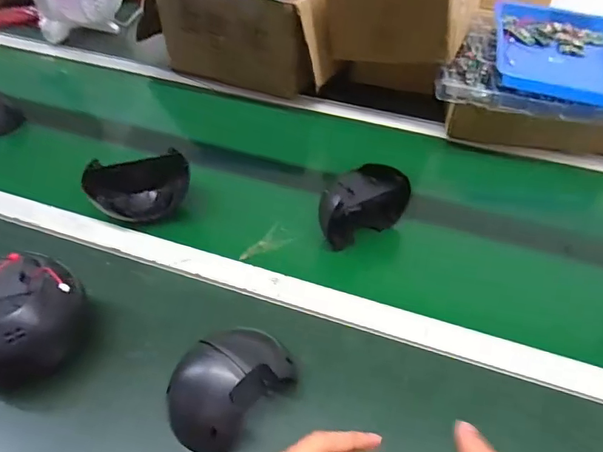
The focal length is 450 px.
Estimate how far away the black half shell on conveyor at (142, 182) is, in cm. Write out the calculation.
Edge pixels: (81, 187), (190, 172)
Physical size ~ 15.2 cm
Apparent size = sqrt((190 - 81)**2 + (187 - 172)**2) = 110 px
Depth = focal length * physical size / apparent size = 450 * 15.2 / 110 = 62.2 cm
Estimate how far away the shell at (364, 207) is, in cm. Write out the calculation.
Edge pixels: (319, 223), (410, 181)
Physical size ~ 13.3 cm
Apparent size = sqrt((410 - 319)**2 + (223 - 181)**2) = 100 px
Depth = focal length * physical size / apparent size = 450 * 13.3 / 100 = 59.9 cm
